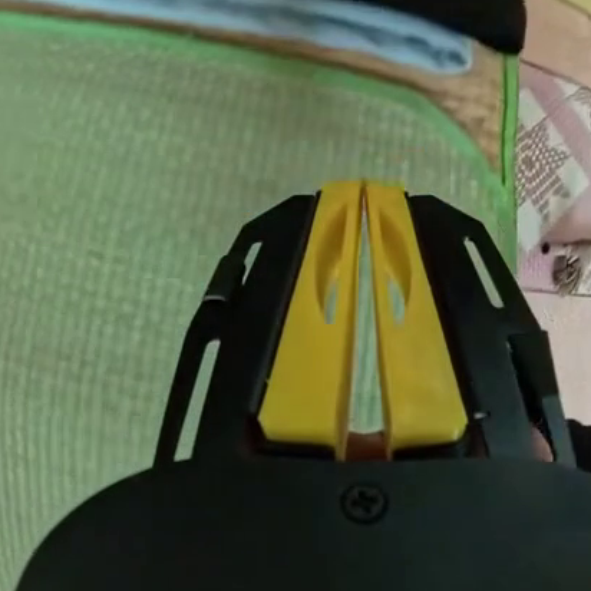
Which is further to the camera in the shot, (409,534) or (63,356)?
(63,356)

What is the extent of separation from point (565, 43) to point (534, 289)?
89.0 cm

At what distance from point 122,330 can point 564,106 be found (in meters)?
1.334

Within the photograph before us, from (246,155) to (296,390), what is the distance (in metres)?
0.194

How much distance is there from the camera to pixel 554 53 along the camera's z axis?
98.3 cm

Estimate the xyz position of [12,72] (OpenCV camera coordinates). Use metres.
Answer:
(-0.211, -0.141, 0.223)

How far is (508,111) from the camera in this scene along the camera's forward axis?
25.1cm

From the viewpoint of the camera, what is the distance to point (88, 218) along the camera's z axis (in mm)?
229

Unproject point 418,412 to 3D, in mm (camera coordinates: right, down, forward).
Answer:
(21, 21, 69)

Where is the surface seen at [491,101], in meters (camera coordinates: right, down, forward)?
(0.143, -0.139, 0.249)

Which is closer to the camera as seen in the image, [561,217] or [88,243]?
[88,243]

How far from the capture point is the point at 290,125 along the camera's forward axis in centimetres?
24.0

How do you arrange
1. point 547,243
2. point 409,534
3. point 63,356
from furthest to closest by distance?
point 547,243 → point 63,356 → point 409,534

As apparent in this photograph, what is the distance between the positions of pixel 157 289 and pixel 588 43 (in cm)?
162.8

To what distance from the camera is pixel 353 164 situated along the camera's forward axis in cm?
24.2

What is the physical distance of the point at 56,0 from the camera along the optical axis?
220 mm

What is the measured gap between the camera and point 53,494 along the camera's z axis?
0.735 ft

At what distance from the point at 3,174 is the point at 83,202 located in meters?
0.067

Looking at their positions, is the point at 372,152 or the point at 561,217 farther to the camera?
the point at 561,217

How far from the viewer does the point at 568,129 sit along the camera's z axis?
3.209 ft

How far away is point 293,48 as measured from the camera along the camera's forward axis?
0.793 feet

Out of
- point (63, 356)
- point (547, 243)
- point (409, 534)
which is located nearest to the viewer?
point (409, 534)

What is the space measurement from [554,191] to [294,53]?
3.424ft
